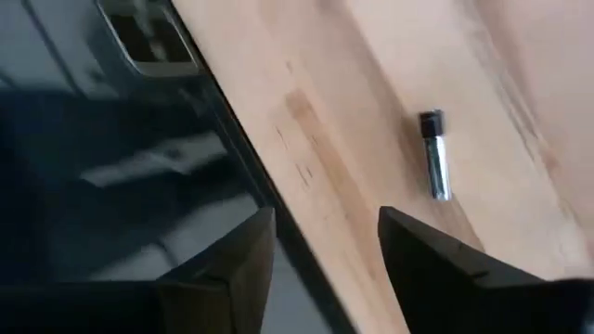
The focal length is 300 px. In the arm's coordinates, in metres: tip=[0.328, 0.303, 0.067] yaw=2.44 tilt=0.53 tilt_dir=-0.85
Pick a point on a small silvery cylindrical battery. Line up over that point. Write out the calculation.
Small silvery cylindrical battery: at (434, 167)
Going straight down, the gripper lands at: (384, 171)
Error right in the picture: about 0.026 m
Error up in the picture: about 0.006 m
Picture right, in the arm's axes = (cos(yaw), sin(yaw)) = (cos(2.44), sin(2.44)) = (-0.764, 0.645)
Picture up, in the arm's axes = (-sin(yaw), cos(yaw)) = (-0.645, -0.764)
Move = error right * picture right + error up * picture up = 0.026 * (-0.764, 0.645) + 0.006 * (-0.645, -0.764) = (-0.024, 0.012) m
New position = tip + move = (0.328, 0.303) + (-0.024, 0.012) = (0.304, 0.315) m
Distance to move = sqrt((-0.024)^2 + 0.012^2) = 0.027 m
Lined up before the move (within 0.02 m)? 0.027 >= 0.02, so no
